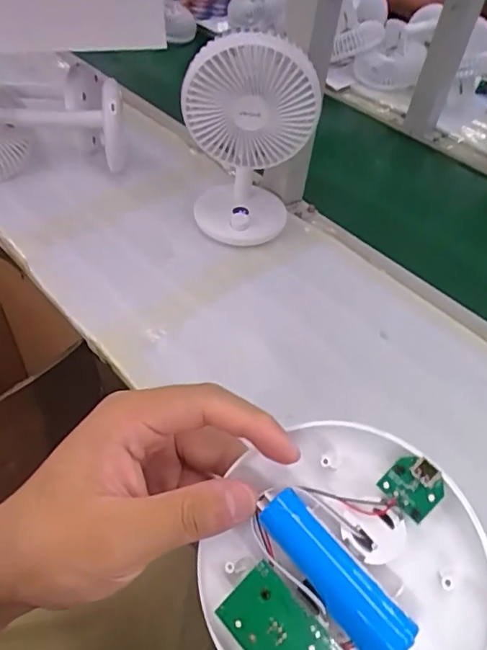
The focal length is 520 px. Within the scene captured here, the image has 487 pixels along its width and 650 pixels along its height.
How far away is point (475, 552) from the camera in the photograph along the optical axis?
184 mm

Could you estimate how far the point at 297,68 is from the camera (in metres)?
0.437

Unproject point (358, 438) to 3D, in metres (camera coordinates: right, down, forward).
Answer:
(0.045, 0.045, 0.203)

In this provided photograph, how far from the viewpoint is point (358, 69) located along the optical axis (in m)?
0.875

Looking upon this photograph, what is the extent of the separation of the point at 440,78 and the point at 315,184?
0.764 ft

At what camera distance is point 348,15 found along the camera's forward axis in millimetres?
848

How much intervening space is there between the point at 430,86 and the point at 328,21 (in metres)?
0.335

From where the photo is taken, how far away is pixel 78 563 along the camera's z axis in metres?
0.190

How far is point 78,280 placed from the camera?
0.637 metres

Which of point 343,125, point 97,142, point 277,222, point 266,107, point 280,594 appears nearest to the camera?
point 280,594

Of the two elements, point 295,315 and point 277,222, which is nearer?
point 295,315

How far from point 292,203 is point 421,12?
53.6 cm

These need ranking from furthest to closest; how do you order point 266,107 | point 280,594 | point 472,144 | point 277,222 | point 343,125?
point 343,125, point 472,144, point 277,222, point 266,107, point 280,594

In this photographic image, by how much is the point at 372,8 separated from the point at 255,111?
0.595 metres

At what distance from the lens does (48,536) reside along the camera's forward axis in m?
0.197

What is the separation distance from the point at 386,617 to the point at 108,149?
0.650 m

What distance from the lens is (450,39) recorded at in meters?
0.708

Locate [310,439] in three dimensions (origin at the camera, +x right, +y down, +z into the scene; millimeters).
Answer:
(27, 46, 210)

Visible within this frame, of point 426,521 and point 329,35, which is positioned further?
point 329,35

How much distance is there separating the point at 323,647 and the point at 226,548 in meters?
0.051

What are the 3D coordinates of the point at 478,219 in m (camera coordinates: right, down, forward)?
(0.394, -0.177, 0.865)

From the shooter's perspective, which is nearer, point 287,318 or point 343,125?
point 287,318

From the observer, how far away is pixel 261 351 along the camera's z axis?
0.529m
